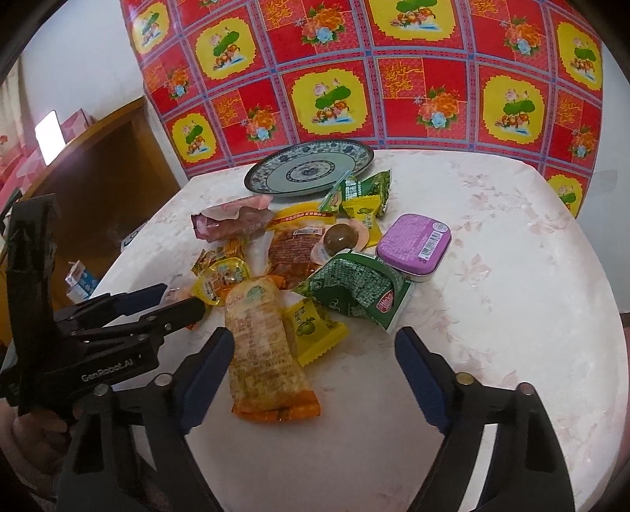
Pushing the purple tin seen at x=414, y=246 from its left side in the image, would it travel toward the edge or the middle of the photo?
the edge

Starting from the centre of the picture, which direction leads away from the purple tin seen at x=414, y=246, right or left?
left

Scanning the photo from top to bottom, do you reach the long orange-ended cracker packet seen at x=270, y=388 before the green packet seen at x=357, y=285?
no

